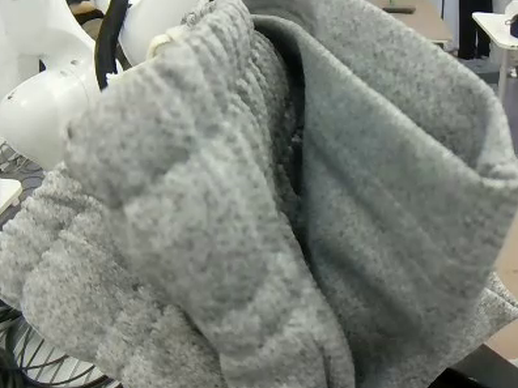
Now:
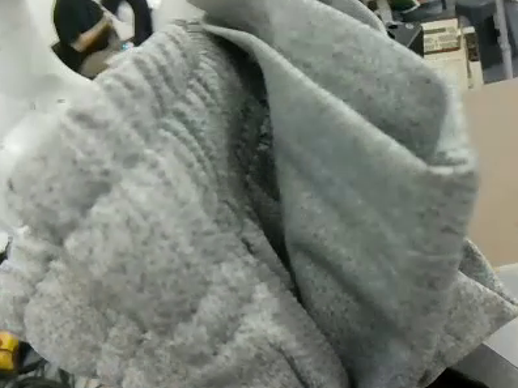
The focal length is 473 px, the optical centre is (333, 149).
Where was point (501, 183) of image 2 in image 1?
[496, 258]
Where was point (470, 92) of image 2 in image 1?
hidden
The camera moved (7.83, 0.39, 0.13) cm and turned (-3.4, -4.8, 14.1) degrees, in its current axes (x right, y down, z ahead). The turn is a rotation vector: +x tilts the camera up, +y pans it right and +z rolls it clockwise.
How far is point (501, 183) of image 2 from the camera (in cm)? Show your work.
In image 1: (496, 258)
Lens distortion: too large to triangulate
Depth ≈ 58.7 cm
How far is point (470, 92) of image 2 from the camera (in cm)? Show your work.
In image 1: hidden, so can't triangulate
Depth ≈ 81.6 cm
